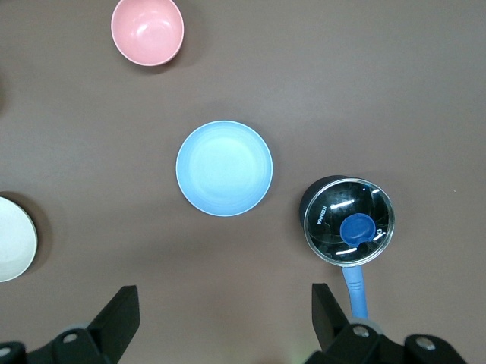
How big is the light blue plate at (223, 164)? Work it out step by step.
Physical size: about 19.8 cm
Opposite edges: (176, 168), (272, 168)
Size in pixels = 272 - 176 = 96 px
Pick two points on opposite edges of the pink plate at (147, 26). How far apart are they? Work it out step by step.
Physical size: about 13.4 cm
Opposite edges: (112, 32), (183, 32)
Size in pixels = 183 - 112 = 71 px
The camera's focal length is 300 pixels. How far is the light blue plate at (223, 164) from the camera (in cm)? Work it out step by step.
Distance from the camera = focal length * physical size / size in pixels = 300 * 19.8 / 96 = 61.9 cm
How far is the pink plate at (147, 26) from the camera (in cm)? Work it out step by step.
Distance from the camera = focal length * physical size / size in pixels = 300 * 13.4 / 71 = 56.6 cm
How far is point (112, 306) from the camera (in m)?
0.125
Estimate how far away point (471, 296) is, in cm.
66.2
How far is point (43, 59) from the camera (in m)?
0.606
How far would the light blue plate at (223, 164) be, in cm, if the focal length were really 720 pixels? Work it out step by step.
Distance from the camera = focal length * physical size / size in pixels = 720 * 19.8 / 96 = 148.5 cm
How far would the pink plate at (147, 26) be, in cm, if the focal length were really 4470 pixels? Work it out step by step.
Distance from the camera = focal length * physical size / size in pixels = 4470 * 13.4 / 71 = 843.6 cm
